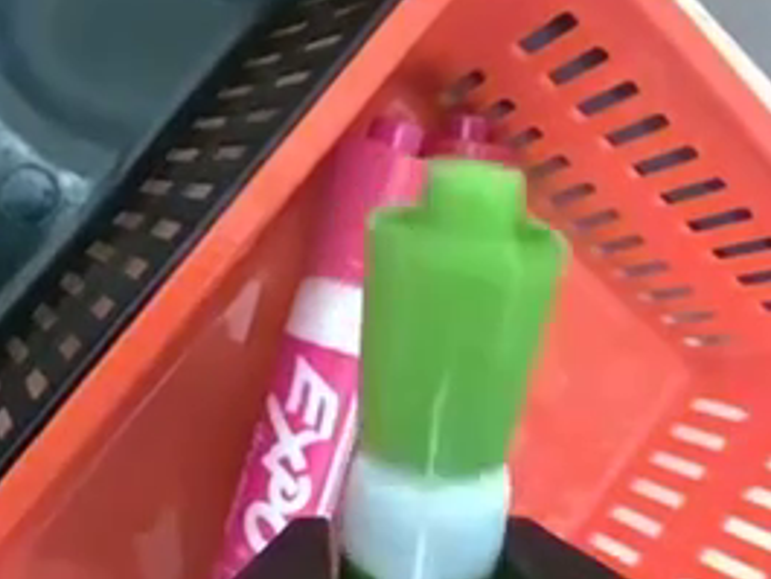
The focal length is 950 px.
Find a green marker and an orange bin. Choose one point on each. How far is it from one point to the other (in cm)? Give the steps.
Green marker: at (464, 254), depth ≈ 8.5 cm
Orange bin: at (760, 391), depth ≈ 18.1 cm
Gap across the image ≈ 7.3 cm
Depth gap = 18.1 - 8.5 = 9.6 cm
Straight-line distance = √(gap across the image² + depth gap²) = √(7.3² + 9.6²) = 12.1 cm
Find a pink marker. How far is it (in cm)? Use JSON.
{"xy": [301, 437], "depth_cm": 15.3}
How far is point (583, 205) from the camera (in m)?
0.172
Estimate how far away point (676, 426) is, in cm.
19.4
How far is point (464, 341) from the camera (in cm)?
8.7
